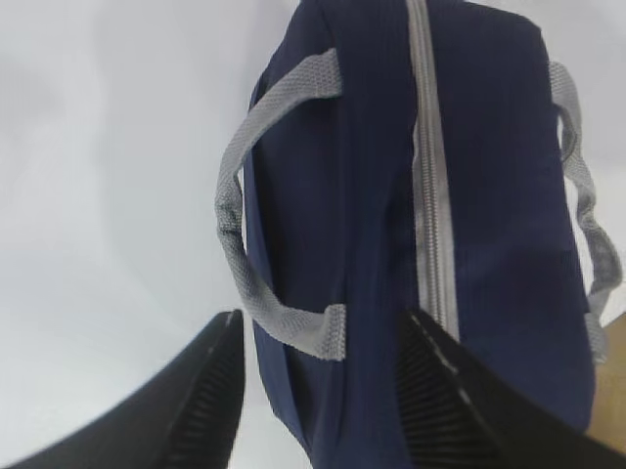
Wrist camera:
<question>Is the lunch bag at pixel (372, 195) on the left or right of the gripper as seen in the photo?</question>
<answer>That's right.</answer>
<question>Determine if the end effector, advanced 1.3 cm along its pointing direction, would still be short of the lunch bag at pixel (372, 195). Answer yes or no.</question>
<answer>Yes.</answer>
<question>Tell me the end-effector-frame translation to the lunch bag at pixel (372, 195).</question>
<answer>It's 1.4 cm right, 3.1 cm up and 2.4 cm forward in the gripper's frame.</answer>
